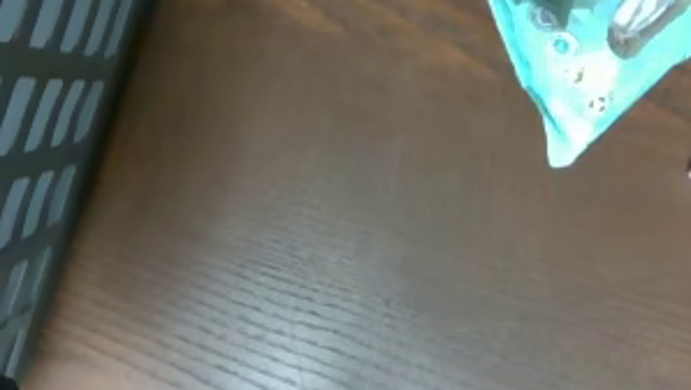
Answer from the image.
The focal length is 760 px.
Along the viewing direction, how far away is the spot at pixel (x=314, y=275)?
About 35.3 cm from the camera.

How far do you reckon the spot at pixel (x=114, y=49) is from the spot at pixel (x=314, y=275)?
That's roughly 13.3 cm.

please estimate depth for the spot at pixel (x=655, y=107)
About 32.7 cm.

